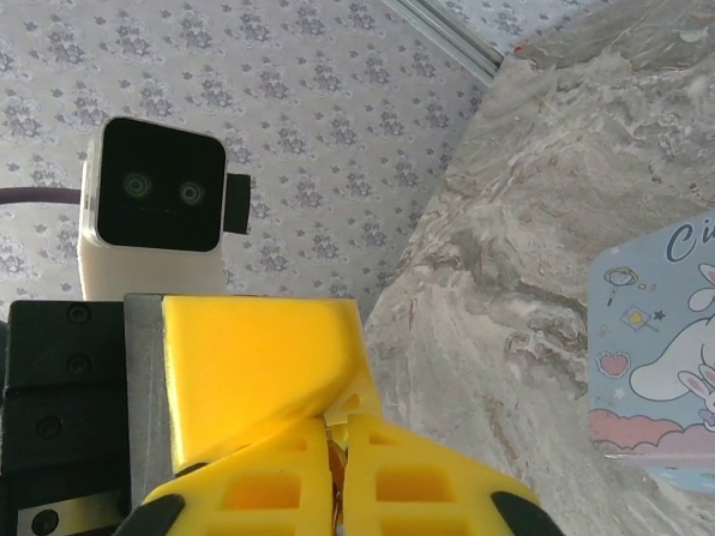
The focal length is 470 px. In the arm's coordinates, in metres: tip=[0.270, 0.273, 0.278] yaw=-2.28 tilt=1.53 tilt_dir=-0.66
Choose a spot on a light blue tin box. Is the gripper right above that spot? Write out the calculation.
Light blue tin box: pixel (658, 349)
Spot straight below the gripper: below the picture
Gap right in the picture ≈ 0.031 m
Gap up in the picture ≈ 0.122 m
Picture right, in the arm's axes = (cos(yaw), sin(yaw)) = (cos(-2.28), sin(-2.28)) = (-0.651, -0.759)
Picture up, in the arm's axes = (-sin(yaw), cos(yaw)) = (0.759, -0.651)
Move = gap right × picture right + gap up × picture up = 0.031 × (-0.651, -0.759) + 0.122 × (0.759, -0.651) = (0.072, -0.103) m
Goal = tip + move = (0.270, 0.273) + (0.072, -0.103) = (0.342, 0.170) m
Length of the move = √(0.072² + (-0.103)²) = 0.126 m
Lined up (within 0.02 m)? 0.126 ≥ 0.02, so no
